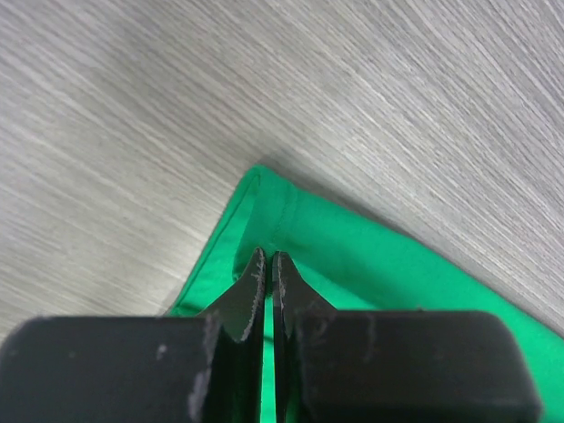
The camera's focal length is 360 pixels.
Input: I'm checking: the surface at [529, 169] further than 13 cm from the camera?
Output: yep
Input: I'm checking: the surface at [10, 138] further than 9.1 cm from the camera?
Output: yep
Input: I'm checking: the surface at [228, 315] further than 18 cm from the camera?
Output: nope
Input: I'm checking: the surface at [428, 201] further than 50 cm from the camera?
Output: nope
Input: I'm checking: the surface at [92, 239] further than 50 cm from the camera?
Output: nope
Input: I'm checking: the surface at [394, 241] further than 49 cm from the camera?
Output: nope
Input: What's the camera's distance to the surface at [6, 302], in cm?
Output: approximately 20.6 cm
